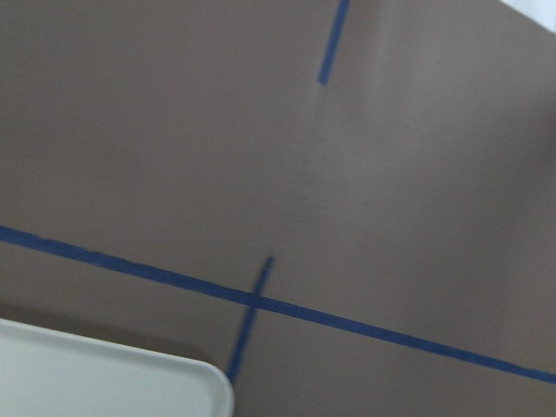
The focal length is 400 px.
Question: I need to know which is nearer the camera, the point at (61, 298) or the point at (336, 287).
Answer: the point at (61, 298)

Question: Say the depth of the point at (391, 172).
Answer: 378 mm

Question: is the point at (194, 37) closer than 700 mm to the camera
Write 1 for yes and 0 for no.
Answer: 1

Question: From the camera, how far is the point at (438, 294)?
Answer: 376 mm

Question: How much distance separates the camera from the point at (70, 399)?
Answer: 272 mm

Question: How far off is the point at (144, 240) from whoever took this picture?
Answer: 303 mm

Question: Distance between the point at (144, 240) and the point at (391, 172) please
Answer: 227 mm

